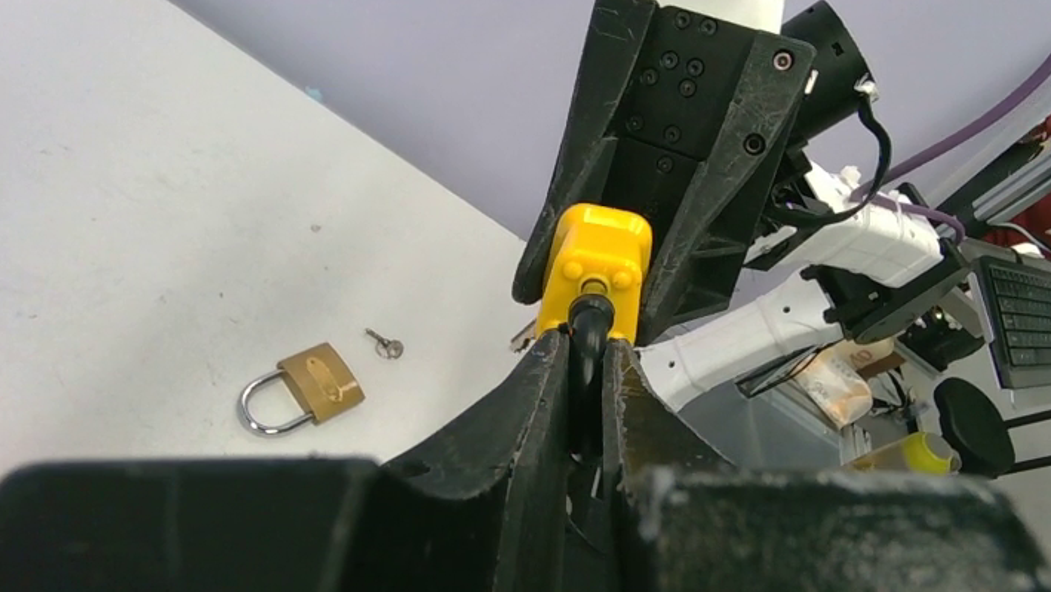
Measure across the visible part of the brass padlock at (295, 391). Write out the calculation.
True size ≈ 6.1 cm
Edge pixels: (280, 361), (311, 422)
Size in the image = √((311 - 280)² + (422 - 361)²) = 68 px
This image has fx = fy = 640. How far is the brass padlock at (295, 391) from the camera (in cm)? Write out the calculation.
Distance from the camera = focal length · true size / size in the image = 640 · 6.1 / 68 = 57.4 cm
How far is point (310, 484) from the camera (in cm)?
3.3
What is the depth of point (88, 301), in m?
0.522
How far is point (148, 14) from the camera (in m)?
0.735
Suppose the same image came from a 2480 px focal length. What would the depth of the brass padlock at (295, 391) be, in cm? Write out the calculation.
Distance from the camera = focal length · true size / size in the image = 2480 · 6.1 / 68 = 222.5 cm
